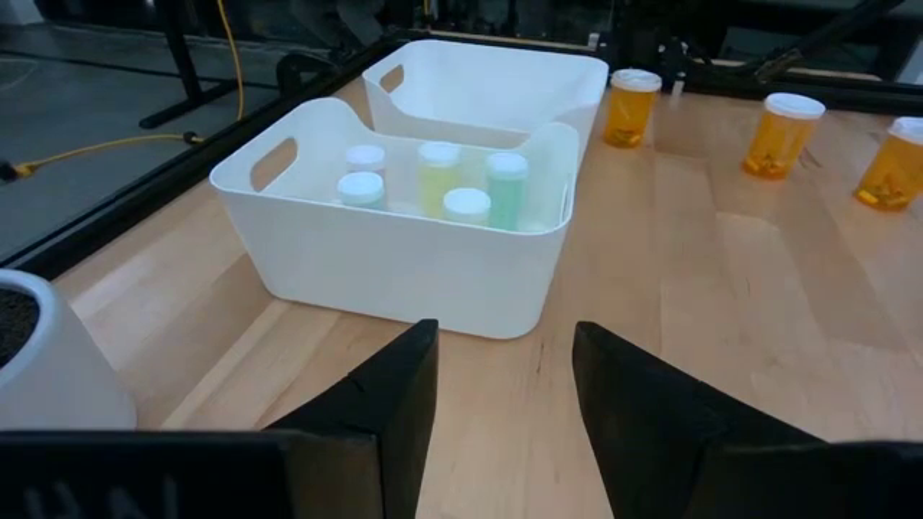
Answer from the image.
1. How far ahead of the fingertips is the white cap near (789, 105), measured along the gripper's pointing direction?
32.5 cm.
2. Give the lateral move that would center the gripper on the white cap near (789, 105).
26.7 cm to the right.
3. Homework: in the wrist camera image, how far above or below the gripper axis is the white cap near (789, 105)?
4.7 cm up.
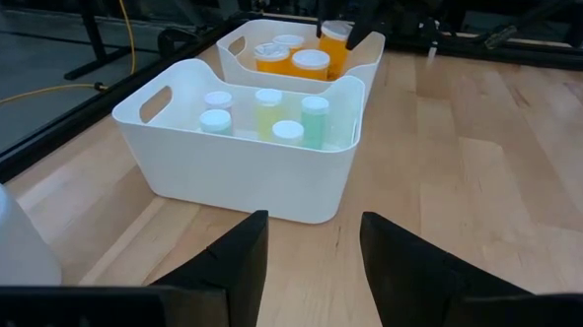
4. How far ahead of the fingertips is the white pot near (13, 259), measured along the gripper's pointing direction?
4.9 cm.
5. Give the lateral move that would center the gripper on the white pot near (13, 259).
16.0 cm to the left.
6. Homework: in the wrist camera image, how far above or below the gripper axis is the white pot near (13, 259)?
4.9 cm down.
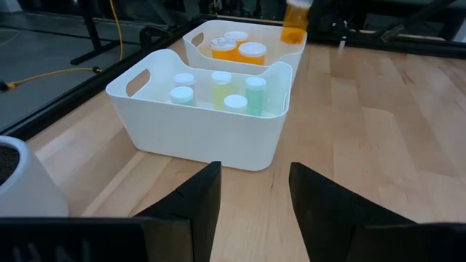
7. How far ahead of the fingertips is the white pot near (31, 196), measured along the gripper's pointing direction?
4.9 cm.
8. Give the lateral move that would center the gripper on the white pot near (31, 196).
16.0 cm to the left.
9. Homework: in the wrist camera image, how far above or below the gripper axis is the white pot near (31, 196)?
4.7 cm down.
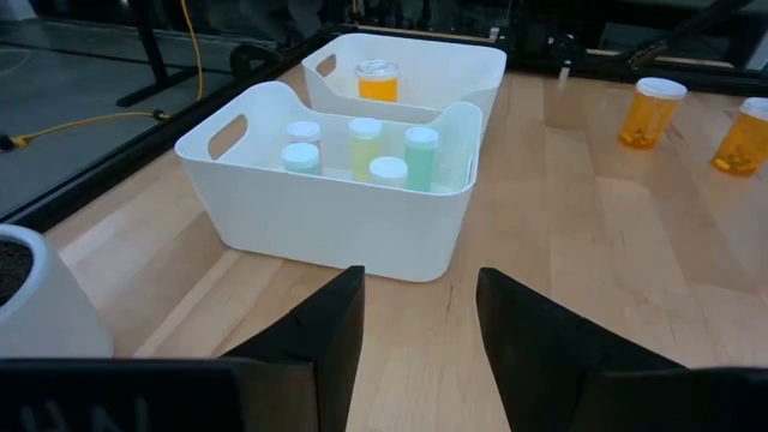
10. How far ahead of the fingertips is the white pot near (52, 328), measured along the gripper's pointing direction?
4.8 cm.
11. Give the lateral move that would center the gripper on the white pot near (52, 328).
16.0 cm to the left.
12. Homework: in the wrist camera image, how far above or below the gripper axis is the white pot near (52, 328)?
4.9 cm down.
